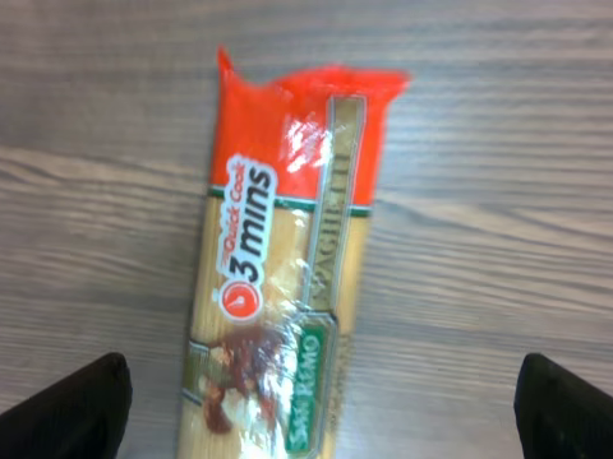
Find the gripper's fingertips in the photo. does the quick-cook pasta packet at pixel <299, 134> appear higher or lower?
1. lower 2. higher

2

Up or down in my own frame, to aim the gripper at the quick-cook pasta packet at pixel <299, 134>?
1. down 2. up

2

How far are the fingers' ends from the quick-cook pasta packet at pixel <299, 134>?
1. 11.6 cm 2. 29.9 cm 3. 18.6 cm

1

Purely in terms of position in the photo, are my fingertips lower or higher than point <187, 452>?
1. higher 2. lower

1

